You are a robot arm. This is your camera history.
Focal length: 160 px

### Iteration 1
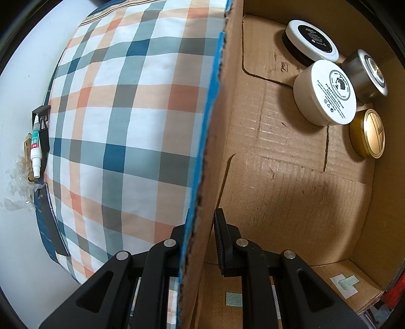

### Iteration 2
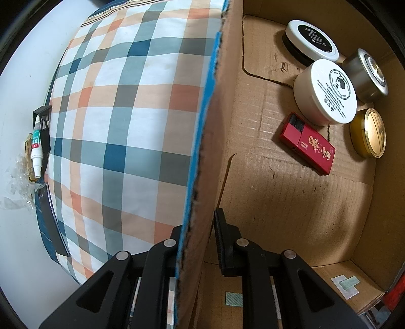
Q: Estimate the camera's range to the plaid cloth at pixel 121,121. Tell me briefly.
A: Estimated at 15.3 cm.
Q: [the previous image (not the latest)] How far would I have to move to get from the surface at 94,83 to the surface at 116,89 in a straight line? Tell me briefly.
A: Just about 4.9 cm.
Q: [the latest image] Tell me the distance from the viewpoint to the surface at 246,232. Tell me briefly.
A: The depth is 14.3 cm.
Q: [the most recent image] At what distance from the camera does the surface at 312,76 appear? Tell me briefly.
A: 9.2 cm.
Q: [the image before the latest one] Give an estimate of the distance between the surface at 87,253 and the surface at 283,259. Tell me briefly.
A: Estimated: 28.0 cm.
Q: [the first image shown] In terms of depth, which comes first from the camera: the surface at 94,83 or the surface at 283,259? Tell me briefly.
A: Should be the surface at 283,259.
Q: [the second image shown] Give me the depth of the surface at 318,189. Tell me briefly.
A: Maybe 13.4 cm.
